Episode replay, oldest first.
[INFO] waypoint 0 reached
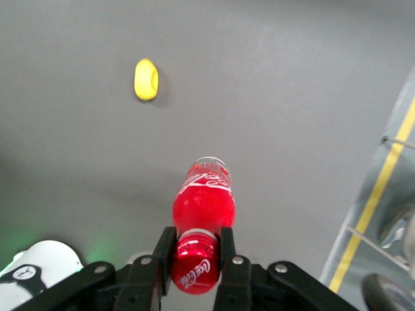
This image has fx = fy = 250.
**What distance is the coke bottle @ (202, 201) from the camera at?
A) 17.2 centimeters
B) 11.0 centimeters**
A

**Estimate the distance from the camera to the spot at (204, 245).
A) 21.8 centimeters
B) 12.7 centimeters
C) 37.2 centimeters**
B

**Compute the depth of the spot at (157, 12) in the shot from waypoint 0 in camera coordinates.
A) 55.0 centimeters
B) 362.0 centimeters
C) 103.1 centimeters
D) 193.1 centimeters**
A

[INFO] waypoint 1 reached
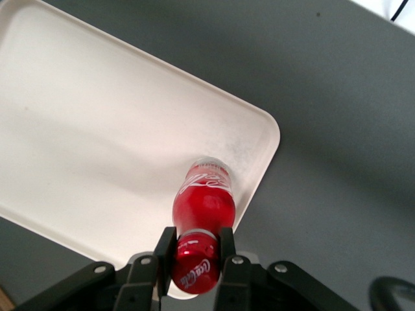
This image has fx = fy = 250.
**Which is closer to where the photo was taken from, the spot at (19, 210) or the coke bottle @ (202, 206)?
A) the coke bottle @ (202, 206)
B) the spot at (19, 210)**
A

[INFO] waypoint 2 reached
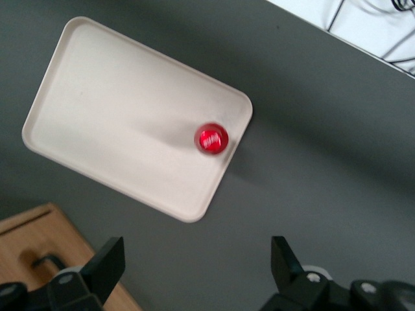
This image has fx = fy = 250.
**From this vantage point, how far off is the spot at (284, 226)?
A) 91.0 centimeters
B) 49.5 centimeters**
B

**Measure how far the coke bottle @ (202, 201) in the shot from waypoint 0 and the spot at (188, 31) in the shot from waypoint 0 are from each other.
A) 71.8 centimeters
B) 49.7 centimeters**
B

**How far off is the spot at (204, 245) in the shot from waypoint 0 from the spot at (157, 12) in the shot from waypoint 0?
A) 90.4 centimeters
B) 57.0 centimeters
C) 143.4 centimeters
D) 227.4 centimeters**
B

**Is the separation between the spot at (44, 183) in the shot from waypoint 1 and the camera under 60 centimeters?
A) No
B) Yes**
B

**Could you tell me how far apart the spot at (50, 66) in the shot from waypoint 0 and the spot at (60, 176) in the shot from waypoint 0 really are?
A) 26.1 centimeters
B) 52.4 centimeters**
A

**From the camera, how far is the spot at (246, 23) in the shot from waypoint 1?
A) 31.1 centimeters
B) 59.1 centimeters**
A

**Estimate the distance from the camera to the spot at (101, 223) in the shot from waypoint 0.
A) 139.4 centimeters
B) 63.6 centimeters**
B

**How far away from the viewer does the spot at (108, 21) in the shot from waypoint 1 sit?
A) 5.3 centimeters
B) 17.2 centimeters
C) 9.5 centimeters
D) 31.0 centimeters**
D

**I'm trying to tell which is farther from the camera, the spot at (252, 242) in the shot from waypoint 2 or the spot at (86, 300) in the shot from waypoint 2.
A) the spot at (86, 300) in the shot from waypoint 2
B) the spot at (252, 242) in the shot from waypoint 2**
B

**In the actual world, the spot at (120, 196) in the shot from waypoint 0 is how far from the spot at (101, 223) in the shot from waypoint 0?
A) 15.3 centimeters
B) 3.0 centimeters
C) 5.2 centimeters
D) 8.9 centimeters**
D

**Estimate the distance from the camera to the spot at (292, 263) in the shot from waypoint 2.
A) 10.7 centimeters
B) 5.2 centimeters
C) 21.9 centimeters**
A

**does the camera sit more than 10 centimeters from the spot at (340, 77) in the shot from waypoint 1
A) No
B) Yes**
B

